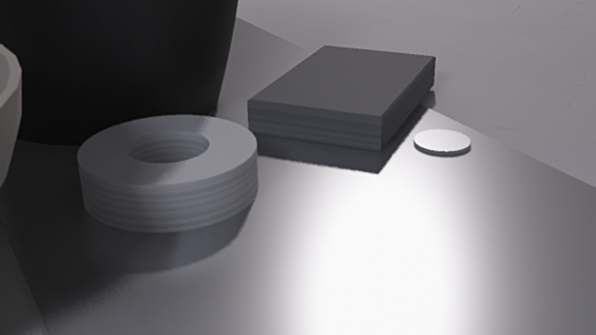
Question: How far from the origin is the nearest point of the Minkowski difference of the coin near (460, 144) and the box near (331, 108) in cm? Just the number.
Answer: 1.0

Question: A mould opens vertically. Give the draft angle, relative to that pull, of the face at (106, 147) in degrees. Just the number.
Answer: 90

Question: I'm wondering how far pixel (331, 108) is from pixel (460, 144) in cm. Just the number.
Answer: 6.0

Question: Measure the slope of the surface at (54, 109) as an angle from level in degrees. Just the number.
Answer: 75

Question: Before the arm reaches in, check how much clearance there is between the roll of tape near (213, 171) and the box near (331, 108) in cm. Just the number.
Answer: 3.1

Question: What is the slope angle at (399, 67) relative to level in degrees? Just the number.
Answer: 0

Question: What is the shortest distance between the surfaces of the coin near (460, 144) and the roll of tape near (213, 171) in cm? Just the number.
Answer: 7.6

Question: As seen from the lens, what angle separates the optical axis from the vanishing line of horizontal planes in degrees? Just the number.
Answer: 25

